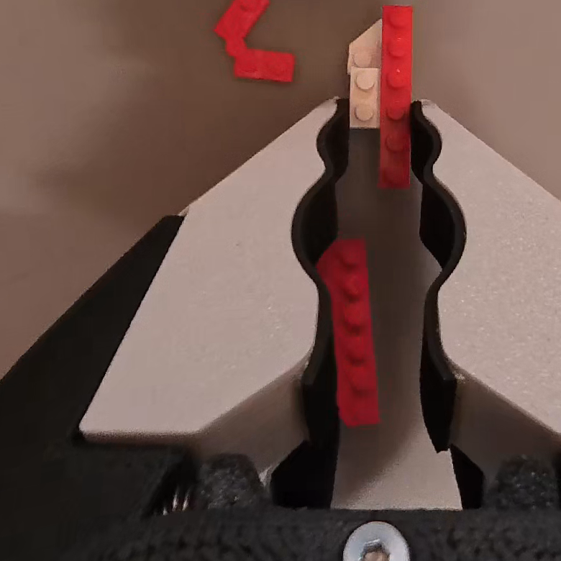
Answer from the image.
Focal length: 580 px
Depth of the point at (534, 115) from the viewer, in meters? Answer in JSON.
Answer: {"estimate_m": 0.149}
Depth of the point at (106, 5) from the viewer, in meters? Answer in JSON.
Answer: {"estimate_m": 0.158}
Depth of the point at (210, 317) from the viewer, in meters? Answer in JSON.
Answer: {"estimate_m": 0.084}
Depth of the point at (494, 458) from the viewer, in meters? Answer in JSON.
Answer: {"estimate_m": 0.075}
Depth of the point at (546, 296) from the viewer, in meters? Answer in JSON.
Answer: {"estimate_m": 0.078}
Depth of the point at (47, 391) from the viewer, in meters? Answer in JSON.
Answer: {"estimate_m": 0.079}
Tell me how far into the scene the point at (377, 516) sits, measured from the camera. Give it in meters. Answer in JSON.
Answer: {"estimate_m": 0.059}
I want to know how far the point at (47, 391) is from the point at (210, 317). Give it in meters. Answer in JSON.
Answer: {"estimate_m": 0.020}
